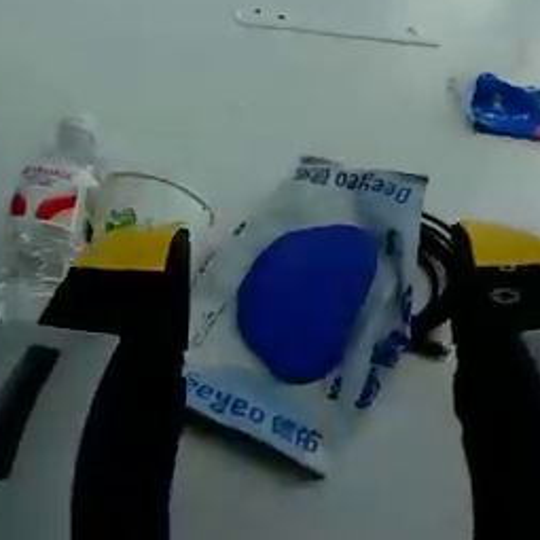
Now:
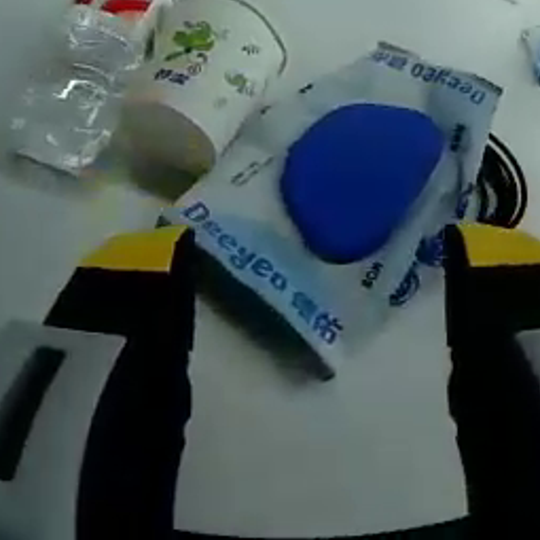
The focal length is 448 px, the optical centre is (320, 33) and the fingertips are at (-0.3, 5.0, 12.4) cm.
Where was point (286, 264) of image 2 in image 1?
[259, 396]
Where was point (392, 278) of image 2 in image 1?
[354, 387]
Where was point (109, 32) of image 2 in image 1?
[50, 238]
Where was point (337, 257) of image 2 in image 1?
[301, 378]
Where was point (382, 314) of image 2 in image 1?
[350, 422]
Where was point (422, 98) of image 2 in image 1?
[350, 208]
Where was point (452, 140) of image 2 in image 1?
[386, 246]
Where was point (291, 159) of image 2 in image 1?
[241, 300]
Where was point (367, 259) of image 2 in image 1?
[328, 375]
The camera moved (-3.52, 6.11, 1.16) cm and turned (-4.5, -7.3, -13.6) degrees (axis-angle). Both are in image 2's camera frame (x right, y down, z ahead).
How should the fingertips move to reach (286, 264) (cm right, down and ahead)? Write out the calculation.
In image 1: (259, 396)
Lens distortion: too large to triangulate
Depth: about 18.3 cm
Right of the camera: about -1.5 cm
Down from the camera: about 10.5 cm
Offset = (right, down, depth) - fingertips = (-1.5, 10.5, 18.3) - (-0.3, 5.0, 12.4) = (-1.2, 5.5, 5.9) cm
If I closed now, would that point be between the fingertips? no
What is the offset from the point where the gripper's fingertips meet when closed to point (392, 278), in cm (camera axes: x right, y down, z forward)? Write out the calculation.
In image 1: (354, 387)
Lens distortion: too large to triangulate
Depth: about 18.7 cm
Right of the camera: about 3.4 cm
Down from the camera: about 11.6 cm
Offset = (right, down, depth) - fingertips = (3.4, 11.6, 18.7) - (-0.3, 5.0, 12.4) = (3.7, 6.6, 6.3) cm
If I closed now, would that point be between the fingertips? no
